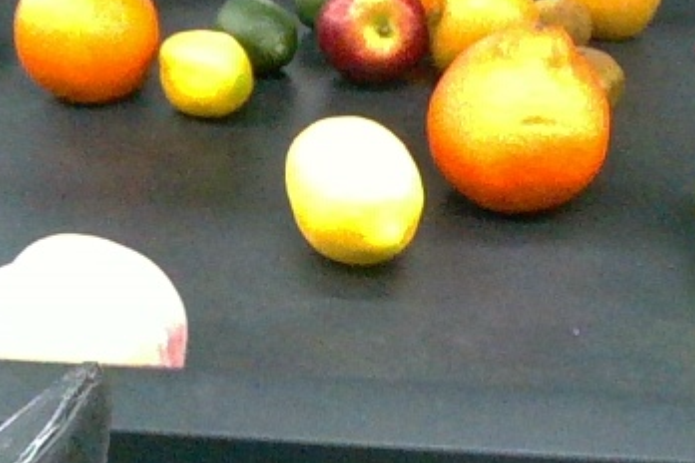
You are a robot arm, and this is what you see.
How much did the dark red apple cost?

I can't tell the apple's price from the photo.

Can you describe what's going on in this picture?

Assorted fruit is spread out on a dark, flat surface, including yellow lemons, orange citrus fruit and a red apple. A very bright, washed-out rounded object sits at the left, and part of something dark and shiny pokes in at the bottom left corner. The lighting is harsh, so some of the fruit looks overexposed.

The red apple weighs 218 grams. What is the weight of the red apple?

218 grams

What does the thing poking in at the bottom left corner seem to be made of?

It looks like shiny dark plastic, though it's hard to be certain.

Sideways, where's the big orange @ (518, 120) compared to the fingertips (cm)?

right 7

